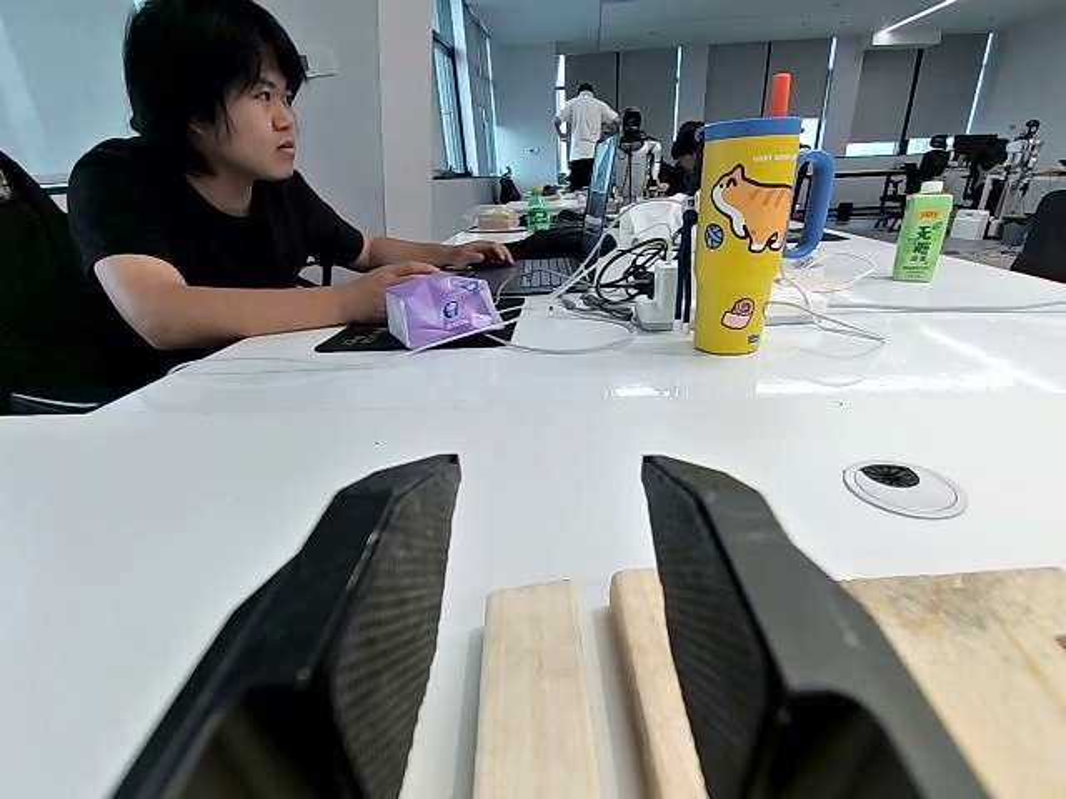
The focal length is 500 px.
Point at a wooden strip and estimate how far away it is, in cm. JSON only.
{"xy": [535, 716], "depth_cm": 15.4}
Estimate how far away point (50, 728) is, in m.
0.179
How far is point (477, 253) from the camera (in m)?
1.085
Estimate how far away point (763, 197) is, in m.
0.453
